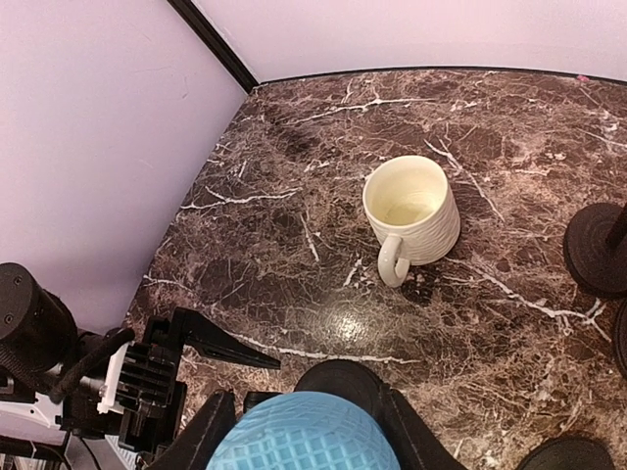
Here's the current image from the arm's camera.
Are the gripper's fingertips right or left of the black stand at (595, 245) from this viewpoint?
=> Left.
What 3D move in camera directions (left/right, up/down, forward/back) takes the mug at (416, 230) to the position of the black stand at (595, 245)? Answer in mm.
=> 191 mm to the right, 15 mm down and 55 mm back.
